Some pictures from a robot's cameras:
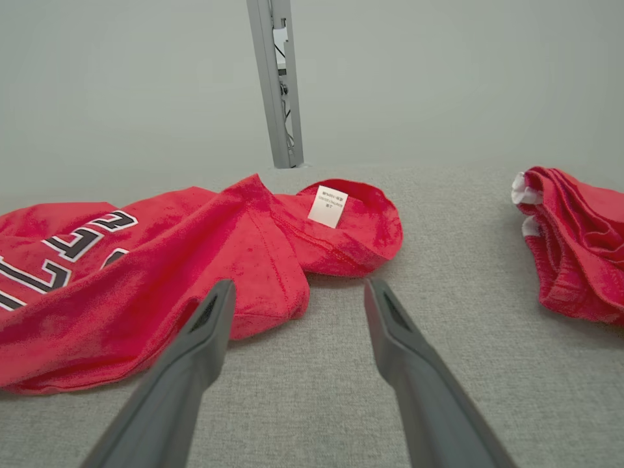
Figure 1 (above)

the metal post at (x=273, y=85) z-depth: 63.6 centimeters
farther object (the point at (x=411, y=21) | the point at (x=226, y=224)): the point at (x=411, y=21)
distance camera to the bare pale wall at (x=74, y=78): 62.5 centimeters
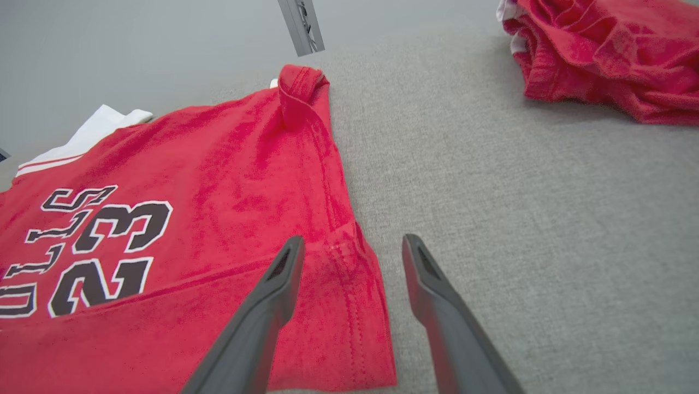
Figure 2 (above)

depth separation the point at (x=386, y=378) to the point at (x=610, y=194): 2.6 centimeters
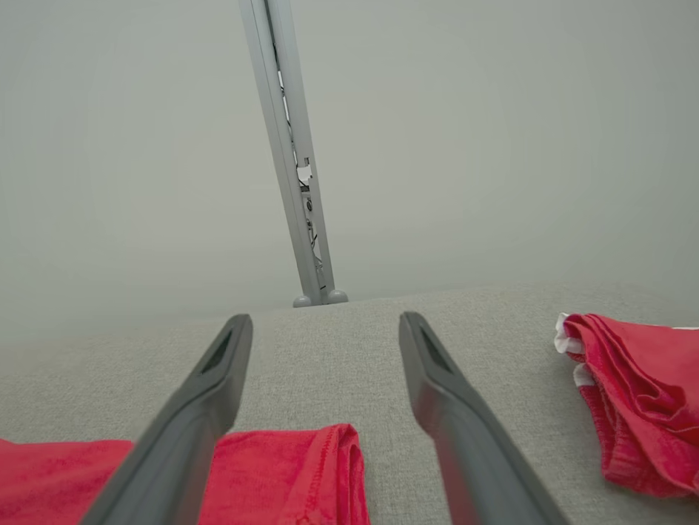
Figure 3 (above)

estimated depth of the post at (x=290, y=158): 65.7 centimeters
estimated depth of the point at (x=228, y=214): 68.7 centimeters
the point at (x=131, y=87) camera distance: 60.6 centimeters
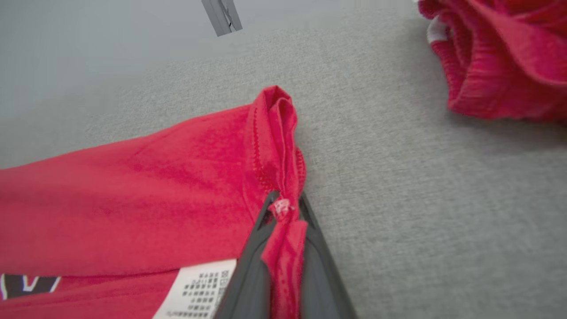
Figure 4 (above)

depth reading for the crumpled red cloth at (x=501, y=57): 8.2 centimeters
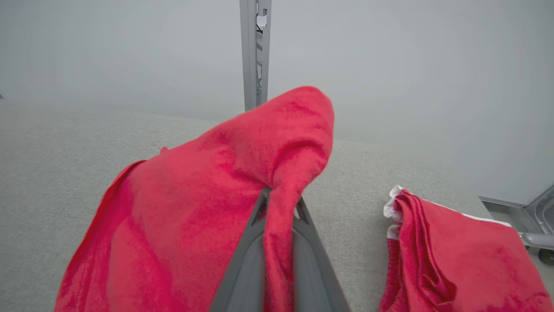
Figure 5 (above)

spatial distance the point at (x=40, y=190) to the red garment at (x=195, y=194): 24.4 centimeters
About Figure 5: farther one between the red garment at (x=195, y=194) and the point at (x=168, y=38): the point at (x=168, y=38)
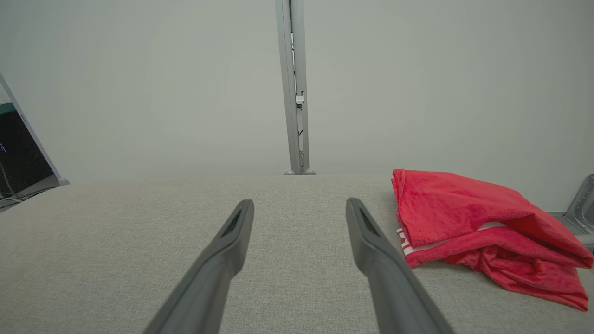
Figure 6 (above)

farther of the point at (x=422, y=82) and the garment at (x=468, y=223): the point at (x=422, y=82)
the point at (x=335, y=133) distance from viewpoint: 75.3 centimeters
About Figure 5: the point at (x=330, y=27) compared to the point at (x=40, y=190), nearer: the point at (x=40, y=190)
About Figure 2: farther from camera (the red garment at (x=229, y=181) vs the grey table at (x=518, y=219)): the red garment
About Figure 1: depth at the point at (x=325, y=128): 68.1 centimeters
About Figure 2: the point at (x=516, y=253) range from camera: 13.1 centimeters
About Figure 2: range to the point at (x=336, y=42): 62.5 centimeters
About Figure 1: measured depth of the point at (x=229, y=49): 59.9 centimeters
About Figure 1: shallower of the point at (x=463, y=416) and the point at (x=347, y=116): the point at (x=463, y=416)
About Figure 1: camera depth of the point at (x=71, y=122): 67.4 centimeters
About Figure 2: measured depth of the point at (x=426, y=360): 11.4 centimeters
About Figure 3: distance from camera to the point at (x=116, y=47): 58.4 centimeters
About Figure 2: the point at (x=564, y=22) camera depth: 15.9 centimeters
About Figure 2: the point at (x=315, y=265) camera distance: 13.5 centimeters
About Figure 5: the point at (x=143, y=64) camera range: 60.6 centimeters
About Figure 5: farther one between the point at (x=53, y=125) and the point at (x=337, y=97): the point at (x=337, y=97)
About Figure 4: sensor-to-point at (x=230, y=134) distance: 12.8 centimeters
